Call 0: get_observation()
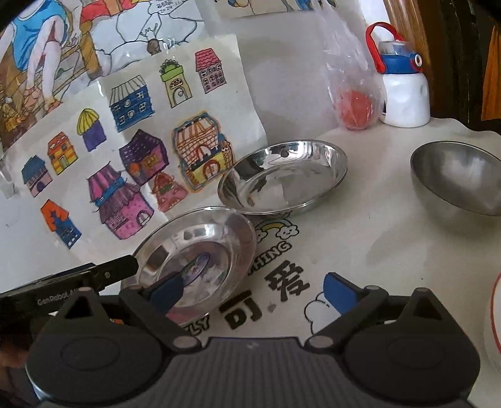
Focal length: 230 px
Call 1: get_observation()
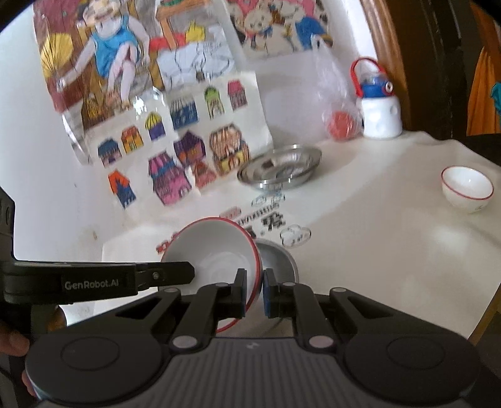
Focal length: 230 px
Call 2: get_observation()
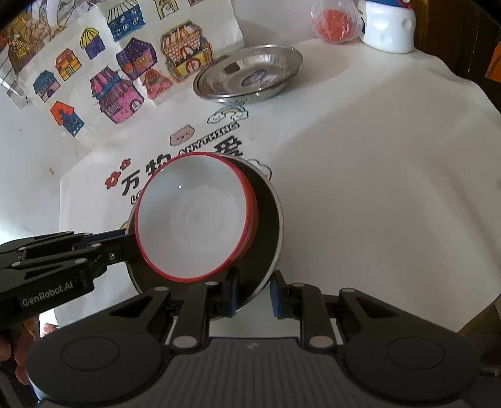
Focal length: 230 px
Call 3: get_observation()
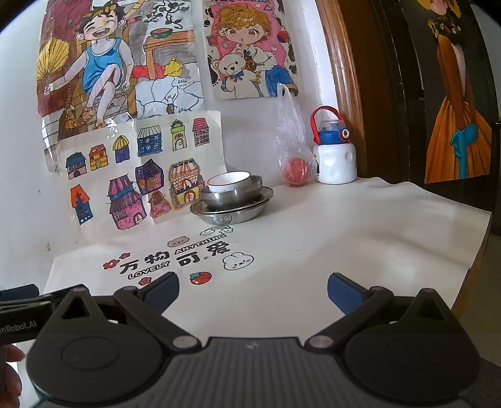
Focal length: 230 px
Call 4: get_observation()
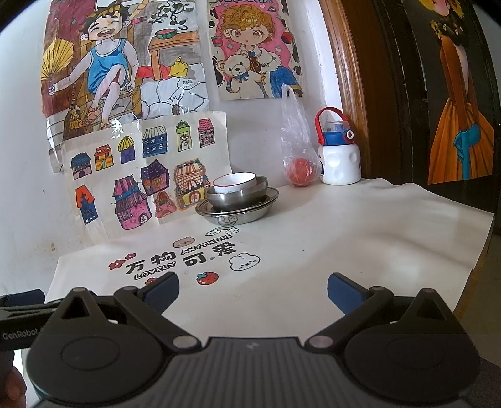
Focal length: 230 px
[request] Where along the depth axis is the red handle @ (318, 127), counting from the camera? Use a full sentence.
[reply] Measured from the camera, the red handle @ (318, 127) is 52.4 cm away.
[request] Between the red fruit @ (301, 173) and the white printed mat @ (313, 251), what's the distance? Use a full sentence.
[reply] Between the red fruit @ (301, 173) and the white printed mat @ (313, 251), the distance is 29.2 cm.
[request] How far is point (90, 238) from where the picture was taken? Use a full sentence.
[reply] From the viewpoint of this photo, point (90, 238) is 41.7 cm away.
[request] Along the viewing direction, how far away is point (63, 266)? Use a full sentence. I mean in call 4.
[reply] Point (63, 266) lies at roughly 34.7 cm from the camera.
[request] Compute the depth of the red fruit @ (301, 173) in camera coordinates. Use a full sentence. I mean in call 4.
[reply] The distance between the lens and the red fruit @ (301, 173) is 54.8 cm.
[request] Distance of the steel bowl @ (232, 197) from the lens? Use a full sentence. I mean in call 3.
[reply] The steel bowl @ (232, 197) lies at roughly 42.0 cm from the camera.
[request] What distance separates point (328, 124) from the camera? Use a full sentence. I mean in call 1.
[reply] The camera is separated from point (328, 124) by 50.0 cm.
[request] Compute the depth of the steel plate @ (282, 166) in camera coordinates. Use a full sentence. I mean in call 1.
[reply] Relative to the camera, the steel plate @ (282, 166) sits at a depth of 46.9 cm.
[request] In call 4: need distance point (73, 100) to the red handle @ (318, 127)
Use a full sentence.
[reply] The Euclidean distance from point (73, 100) to the red handle @ (318, 127) measures 56.6 cm.
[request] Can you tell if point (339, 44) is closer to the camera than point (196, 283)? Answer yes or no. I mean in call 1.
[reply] No.
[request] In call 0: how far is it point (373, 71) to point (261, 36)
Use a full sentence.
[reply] The straight-line distance between point (373, 71) and point (261, 36) is 18.6 cm.
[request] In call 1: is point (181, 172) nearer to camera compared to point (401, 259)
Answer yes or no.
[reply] No.
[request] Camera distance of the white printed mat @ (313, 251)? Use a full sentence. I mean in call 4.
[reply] The photo places the white printed mat @ (313, 251) at a depth of 30.1 cm.
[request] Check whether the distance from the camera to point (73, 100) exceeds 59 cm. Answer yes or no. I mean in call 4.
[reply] No.
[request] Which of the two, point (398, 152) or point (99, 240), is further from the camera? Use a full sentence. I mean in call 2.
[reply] Comparing point (398, 152) with point (99, 240), the object at greater depth is point (398, 152).
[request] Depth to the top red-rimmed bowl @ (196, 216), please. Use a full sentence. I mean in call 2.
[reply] The top red-rimmed bowl @ (196, 216) appears at a camera distance of 15.2 cm.
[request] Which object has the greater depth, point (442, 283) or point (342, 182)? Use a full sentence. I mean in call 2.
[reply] Of point (442, 283) and point (342, 182), the more distant from the viewpoint is point (342, 182).
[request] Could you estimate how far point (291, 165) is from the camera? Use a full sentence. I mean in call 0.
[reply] The distance between the lens and point (291, 165) is 31.8 cm.
